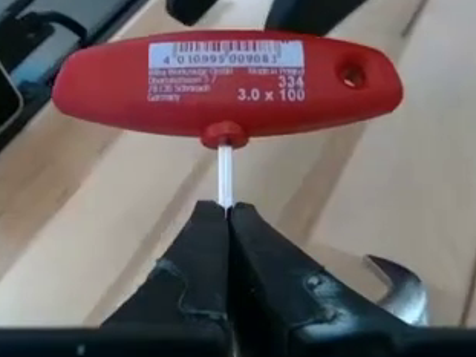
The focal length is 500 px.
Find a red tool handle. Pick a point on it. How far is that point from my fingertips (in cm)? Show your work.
Where the fingertips would meet: pixel (226, 228), depth: about 10.9 cm
Red tool handle: pixel (222, 86), depth: about 10.7 cm
Forward = object depth - fingertip depth = 10.7 - 10.9 = -0.2 cm
Right of the fingertips: about -0.1 cm
Down from the fingertips: about -3.1 cm
Total distance = sqrt(forward^2 + right^2 + down^2) = sqrt((-0.2)^2 + (-0.1)^2 + (-3.1)^2) = 3.1 cm
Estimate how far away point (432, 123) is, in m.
0.174
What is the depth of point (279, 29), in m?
0.119
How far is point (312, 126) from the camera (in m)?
0.110
